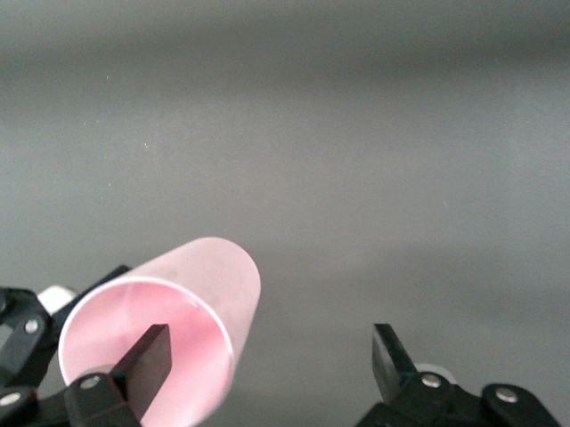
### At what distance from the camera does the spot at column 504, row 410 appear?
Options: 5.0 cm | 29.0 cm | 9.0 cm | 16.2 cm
9.0 cm

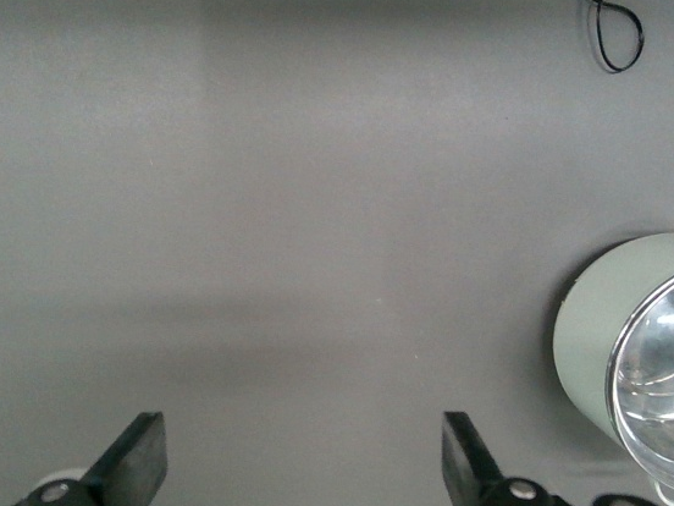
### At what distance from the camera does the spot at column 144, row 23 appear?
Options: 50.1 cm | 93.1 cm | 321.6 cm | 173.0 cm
50.1 cm

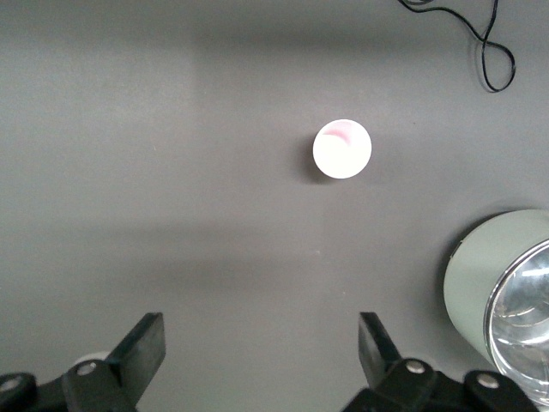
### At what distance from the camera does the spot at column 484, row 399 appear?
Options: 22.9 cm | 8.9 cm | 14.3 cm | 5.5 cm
8.9 cm

